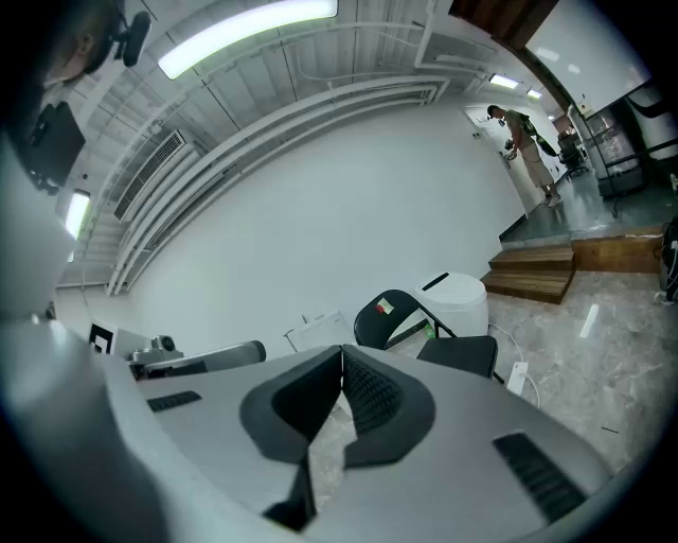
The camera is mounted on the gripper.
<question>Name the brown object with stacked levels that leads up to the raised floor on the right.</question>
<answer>Wooden steps</answer>
<question>Need depth of the chair at (x=438, y=340) from the camera.</question>
<answer>around 2.6 feet</answer>
<question>Farther one, the surface at (x=469, y=345) or the surface at (x=435, y=195)?</question>
<answer>the surface at (x=435, y=195)</answer>
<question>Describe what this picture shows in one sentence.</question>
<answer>A fisheye view past a grey and black gripper shows a white-walled room with a black folding chair, a rounded white bin-like object, wooden steps and a person standing in the raised area at the back right.</answer>
